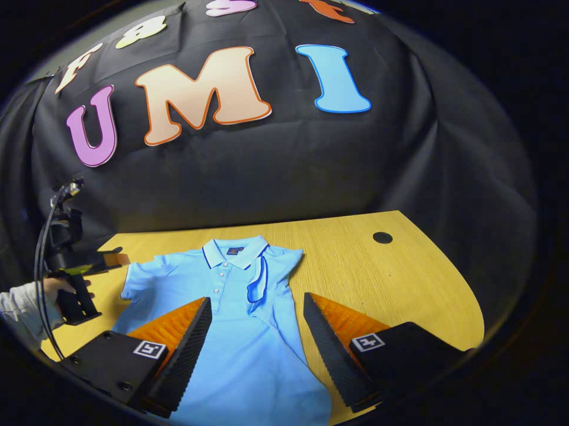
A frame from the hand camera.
Query: Let me know the depth of the spot at <211, 135>.
Result: The camera sees the spot at <211, 135> at a depth of 429mm.
Query: Tell me the distance between the yellow table at <396, 278> and the folded sleeve at <259, 281>.
Result: The estimated distance from the folded sleeve at <259, 281> to the yellow table at <396, 278> is 291mm.
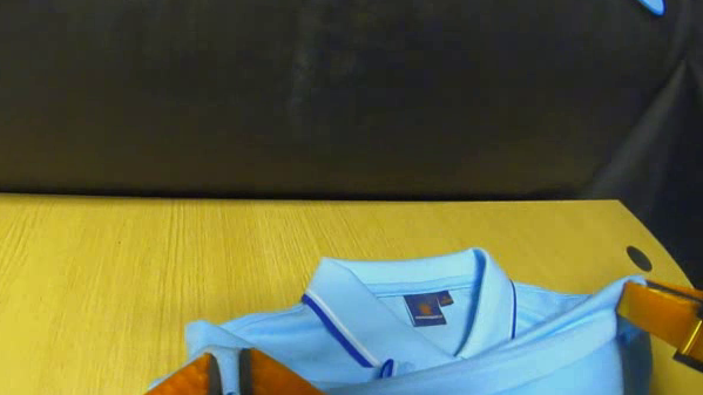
Query: Let me know the depth of the collar at <412, 304>.
Result: The camera sees the collar at <412, 304> at a depth of 242mm.
Query: Tell me the distance between the collar at <412, 304> and the spot at <216, 36>.
Result: The estimated distance from the spot at <216, 36> to the collar at <412, 304> is 228mm.
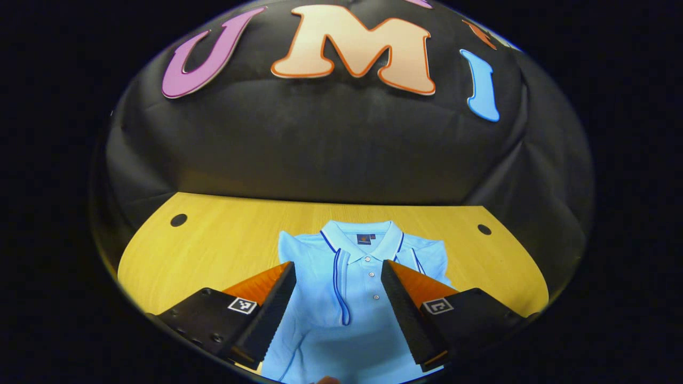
Query: Let me know the depth of the yellow wooden table at <223, 234>.
Result: The camera sees the yellow wooden table at <223, 234> at a depth of 276mm.
Query: Tell me the distance between the spot at <391, 184> and the yellow wooden table at <223, 234>.
Result: The estimated distance from the yellow wooden table at <223, 234> to the spot at <391, 184> is 397mm.
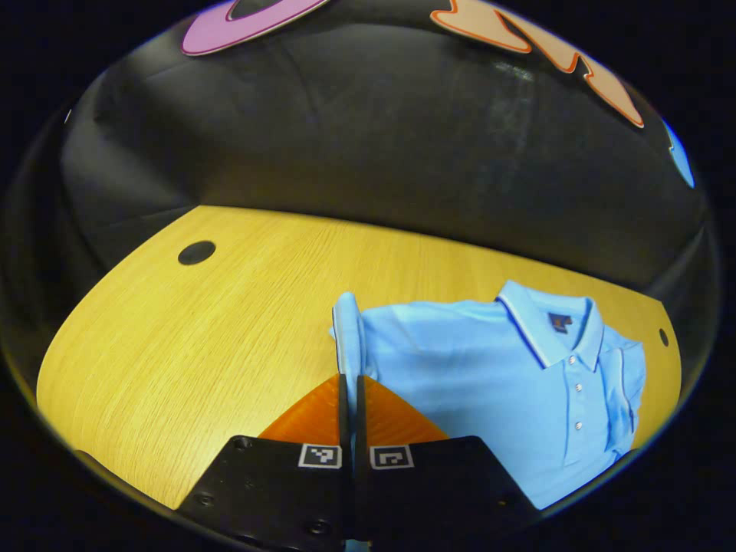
Query: Let me know the depth of the yellow wooden desk at <172, 336>.
Result: The camera sees the yellow wooden desk at <172, 336> at a depth of 160mm.
Query: Tell me the distance between the light blue polo shirt at <477, 368> and the yellow wooden desk at <172, 336>.
Result: The estimated distance from the yellow wooden desk at <172, 336> to the light blue polo shirt at <477, 368> is 263mm.
